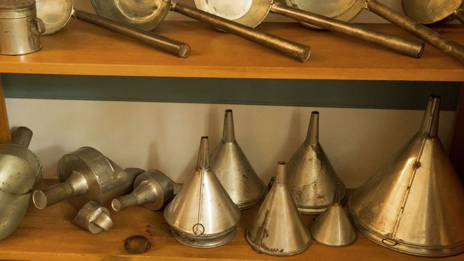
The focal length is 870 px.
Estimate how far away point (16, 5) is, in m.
1.422
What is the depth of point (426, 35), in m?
1.436
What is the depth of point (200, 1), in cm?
154.1
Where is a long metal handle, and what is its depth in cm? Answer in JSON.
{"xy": [352, 30], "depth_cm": 145.2}
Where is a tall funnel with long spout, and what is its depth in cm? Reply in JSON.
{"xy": [203, 208], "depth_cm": 154.4}
